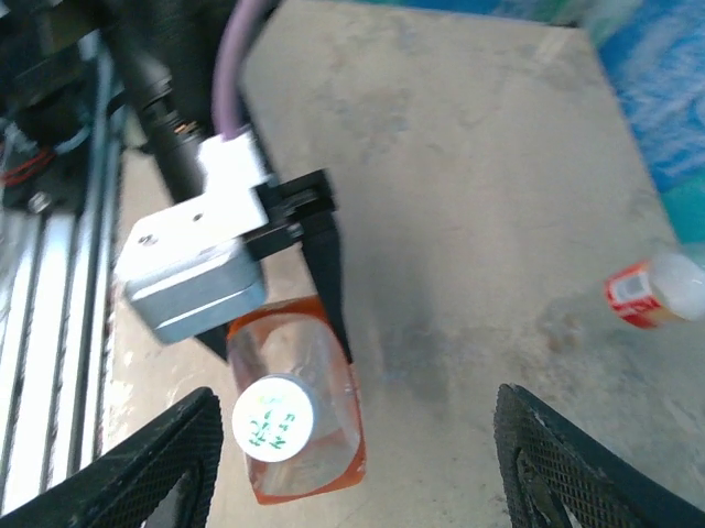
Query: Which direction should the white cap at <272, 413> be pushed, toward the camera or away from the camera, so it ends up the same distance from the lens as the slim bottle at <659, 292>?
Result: away from the camera
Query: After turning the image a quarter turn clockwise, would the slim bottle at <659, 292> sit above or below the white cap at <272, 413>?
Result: below
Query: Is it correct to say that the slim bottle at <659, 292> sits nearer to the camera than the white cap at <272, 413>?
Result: no
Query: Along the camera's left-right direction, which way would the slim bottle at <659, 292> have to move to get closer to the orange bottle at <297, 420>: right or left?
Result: left
